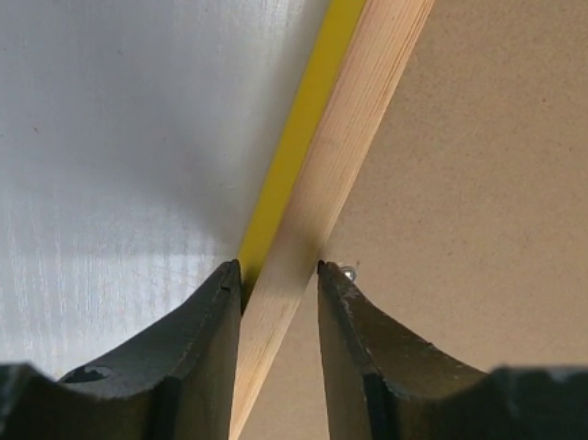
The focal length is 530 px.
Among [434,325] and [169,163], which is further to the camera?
[434,325]

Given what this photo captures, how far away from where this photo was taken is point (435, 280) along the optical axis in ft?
0.578

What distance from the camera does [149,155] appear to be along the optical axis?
13.7 cm

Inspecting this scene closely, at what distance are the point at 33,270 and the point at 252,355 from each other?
7.0 centimetres

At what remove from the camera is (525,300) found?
192 mm

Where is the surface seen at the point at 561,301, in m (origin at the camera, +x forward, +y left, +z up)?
(0.197, -0.099, -0.030)

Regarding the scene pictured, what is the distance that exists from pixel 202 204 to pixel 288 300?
40mm

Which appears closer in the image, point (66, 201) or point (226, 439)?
point (226, 439)

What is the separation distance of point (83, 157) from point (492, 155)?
0.114 m

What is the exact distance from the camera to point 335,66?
0.125m

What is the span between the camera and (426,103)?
0.142 m

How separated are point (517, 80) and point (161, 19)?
0.094 metres

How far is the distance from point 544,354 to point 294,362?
0.331 feet

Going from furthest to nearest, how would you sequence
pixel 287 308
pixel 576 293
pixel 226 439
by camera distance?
pixel 576 293, pixel 287 308, pixel 226 439

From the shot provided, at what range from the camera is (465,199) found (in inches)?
6.38

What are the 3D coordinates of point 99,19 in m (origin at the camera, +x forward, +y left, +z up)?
(0.117, 0.044, 0.045)

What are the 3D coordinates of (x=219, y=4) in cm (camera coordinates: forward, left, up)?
(12.0, 1.7, 4.9)

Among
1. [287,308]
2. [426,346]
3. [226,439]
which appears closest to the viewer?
[426,346]

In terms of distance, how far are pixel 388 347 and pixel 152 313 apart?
95mm

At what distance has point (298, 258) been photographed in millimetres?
155

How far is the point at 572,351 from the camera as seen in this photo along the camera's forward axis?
21.3cm

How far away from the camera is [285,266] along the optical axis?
15.4 centimetres

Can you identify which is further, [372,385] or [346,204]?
[346,204]
